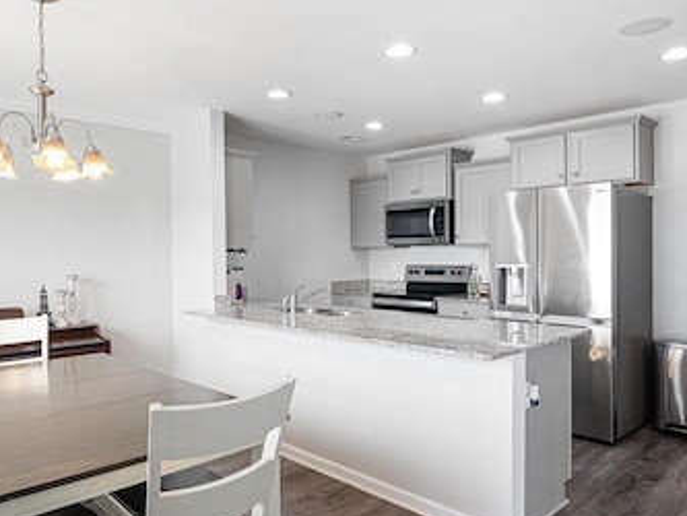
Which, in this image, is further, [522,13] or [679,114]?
[679,114]

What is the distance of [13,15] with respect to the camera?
7.96 ft

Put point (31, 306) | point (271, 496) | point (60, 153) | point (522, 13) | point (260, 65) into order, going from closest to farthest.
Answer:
point (271, 496) → point (60, 153) → point (522, 13) → point (260, 65) → point (31, 306)

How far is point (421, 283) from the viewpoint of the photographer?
18.9ft

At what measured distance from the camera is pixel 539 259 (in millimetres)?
4217

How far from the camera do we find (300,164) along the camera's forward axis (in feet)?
19.0

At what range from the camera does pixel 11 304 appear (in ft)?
12.3

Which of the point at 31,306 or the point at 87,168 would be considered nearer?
the point at 87,168

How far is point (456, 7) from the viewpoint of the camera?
98.5 inches

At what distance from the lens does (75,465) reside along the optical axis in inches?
55.3

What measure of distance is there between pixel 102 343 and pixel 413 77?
278cm

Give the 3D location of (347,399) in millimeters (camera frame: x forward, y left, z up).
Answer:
(3120, -11, -806)

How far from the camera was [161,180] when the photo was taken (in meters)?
4.51

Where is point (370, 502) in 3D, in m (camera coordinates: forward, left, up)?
(2.89, -0.13, -1.29)

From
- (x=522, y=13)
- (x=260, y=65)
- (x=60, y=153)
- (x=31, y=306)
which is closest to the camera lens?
(x=60, y=153)

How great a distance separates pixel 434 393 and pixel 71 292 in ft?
9.12

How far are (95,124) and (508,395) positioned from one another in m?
3.58

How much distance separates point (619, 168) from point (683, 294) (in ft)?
3.50

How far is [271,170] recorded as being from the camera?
550 cm

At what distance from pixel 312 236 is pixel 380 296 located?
0.98 m

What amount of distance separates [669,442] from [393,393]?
2.26m

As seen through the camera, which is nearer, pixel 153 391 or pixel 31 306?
pixel 153 391

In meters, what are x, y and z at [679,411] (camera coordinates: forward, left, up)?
(3.99, -2.34, -1.08)
